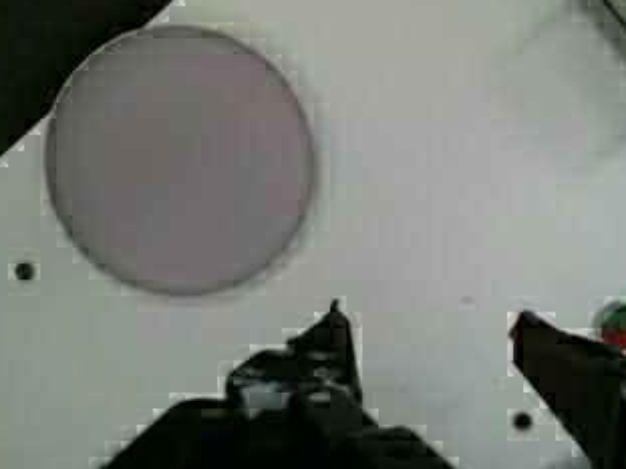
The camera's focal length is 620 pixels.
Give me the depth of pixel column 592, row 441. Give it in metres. Around 0.14m.
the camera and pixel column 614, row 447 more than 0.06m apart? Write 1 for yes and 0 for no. 1
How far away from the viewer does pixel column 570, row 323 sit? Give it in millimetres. The camera is 565mm from pixel column 570, row 323.
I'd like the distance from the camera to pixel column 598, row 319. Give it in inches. 22in or so.
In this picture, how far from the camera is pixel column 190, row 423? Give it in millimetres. It's roughly 101mm from the lens.
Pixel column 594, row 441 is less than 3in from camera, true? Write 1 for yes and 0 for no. 0
